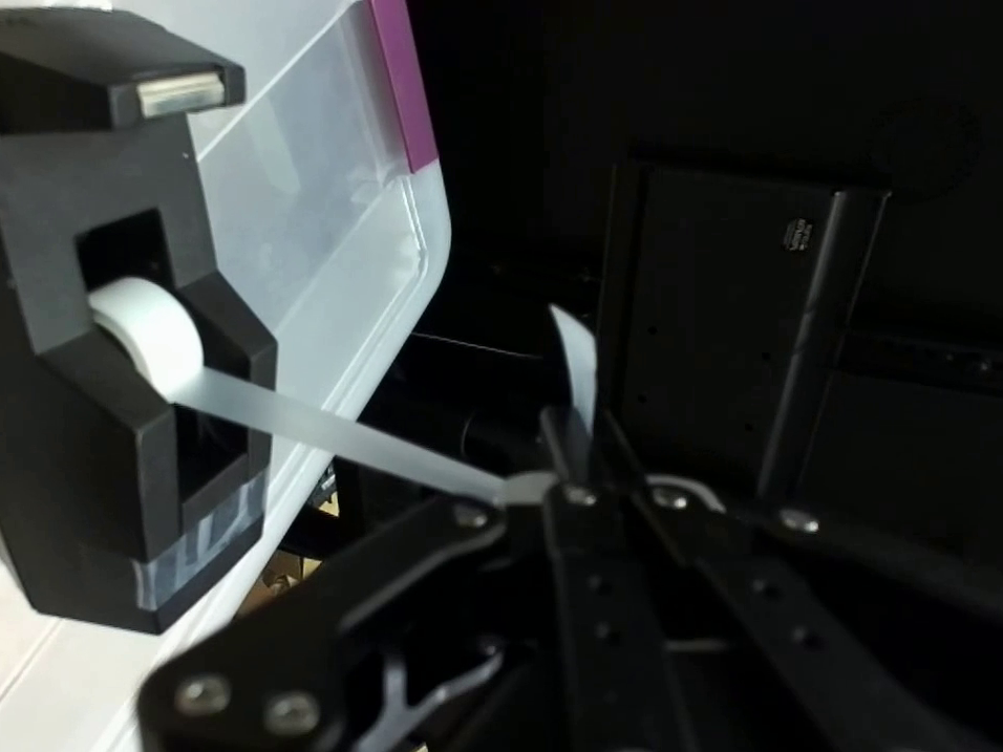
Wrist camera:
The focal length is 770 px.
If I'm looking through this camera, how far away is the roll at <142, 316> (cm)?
20.2 centimetres
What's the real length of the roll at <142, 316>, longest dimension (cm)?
3.3 centimetres
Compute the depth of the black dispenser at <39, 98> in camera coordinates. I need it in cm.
15.8 centimetres
